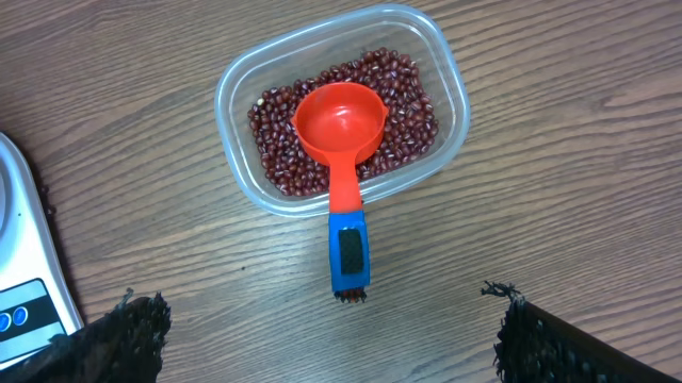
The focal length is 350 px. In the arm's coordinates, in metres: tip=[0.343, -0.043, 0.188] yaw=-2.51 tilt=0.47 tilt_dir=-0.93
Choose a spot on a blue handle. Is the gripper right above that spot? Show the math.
Blue handle: pixel (348, 249)
Going straight down, the gripper lands at: (339, 258)
Gap right in the picture ≈ 0.006 m
Gap up in the picture ≈ 0.005 m
Picture right, in the arm's axes = (cos(yaw), sin(yaw)) = (cos(-2.51), sin(-2.51)) = (-0.807, -0.590)
Picture up, in the arm's axes = (-sin(yaw), cos(yaw)) = (0.590, -0.807)
Move = gap right × picture right + gap up × picture up = 0.006 × (-0.807, -0.590) + 0.005 × (0.590, -0.807) = (-0.002, -0.008) m
Goal = tip + move = (0.343, -0.043) + (-0.002, -0.008) = (0.341, -0.051) m
Distance to move = √((-0.002)² + (-0.008)²) = 0.008 m
Lined up (within 0.02 m)? 0.008 < 0.02, so yes
